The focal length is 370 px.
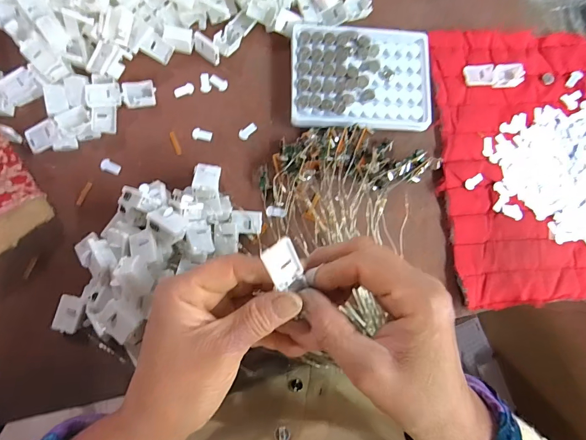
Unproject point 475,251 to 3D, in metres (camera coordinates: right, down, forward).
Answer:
(0.172, 0.030, 0.347)

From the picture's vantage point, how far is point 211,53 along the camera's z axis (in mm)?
338

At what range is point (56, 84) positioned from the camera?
0.317 m

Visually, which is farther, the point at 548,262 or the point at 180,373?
the point at 548,262

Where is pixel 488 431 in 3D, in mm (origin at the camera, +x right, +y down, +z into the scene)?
(113, 123, 214)

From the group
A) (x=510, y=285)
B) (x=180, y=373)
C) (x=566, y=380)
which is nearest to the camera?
(x=180, y=373)

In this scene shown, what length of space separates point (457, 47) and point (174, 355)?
377 millimetres

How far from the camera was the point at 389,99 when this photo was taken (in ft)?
1.148

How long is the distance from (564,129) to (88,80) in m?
0.452

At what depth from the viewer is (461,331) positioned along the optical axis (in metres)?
0.961

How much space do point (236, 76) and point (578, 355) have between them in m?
0.770

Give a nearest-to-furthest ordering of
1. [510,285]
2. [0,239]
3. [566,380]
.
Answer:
[0,239] → [510,285] → [566,380]

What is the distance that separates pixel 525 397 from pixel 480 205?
0.745 metres

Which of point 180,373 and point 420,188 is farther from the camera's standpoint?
point 420,188

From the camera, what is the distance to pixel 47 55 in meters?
0.312

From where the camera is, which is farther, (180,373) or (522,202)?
(522,202)

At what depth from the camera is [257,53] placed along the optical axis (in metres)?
0.358

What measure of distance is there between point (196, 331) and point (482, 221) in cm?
28.2

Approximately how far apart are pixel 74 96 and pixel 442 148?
340 millimetres

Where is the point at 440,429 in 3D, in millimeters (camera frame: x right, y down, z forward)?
(79, 113, 199)

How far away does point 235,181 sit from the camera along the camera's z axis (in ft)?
1.102

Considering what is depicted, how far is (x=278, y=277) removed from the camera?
21.2 cm

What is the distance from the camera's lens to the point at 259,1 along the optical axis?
344 millimetres
